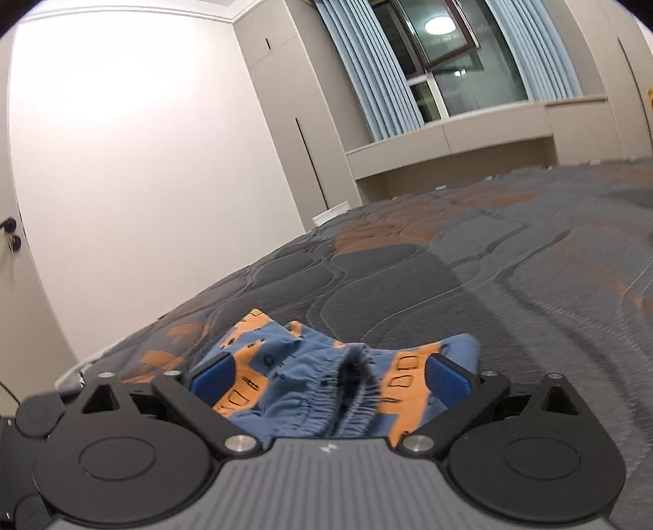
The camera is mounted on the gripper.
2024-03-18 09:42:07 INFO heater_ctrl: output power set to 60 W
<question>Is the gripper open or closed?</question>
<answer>It is open.</answer>
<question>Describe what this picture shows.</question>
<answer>A gripper reaches toward a piece of blue and orange patterned fabric clothing on a dark quilted mattress, in a room with pale cabinets, a white wall and a curtained window.</answer>
<question>What depth does the camera see pixel column 75, row 198 at?</question>
<answer>around 44.2 inches</answer>
<question>How far back from the bed seen at column 469, row 265 is pixel column 282, row 109 along the optical axis?</question>
<answer>around 65.3 inches</answer>
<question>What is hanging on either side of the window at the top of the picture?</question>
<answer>Light blue curtains are hanging there.</answer>
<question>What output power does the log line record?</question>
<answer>The log line records an output power of 60 W.</answer>
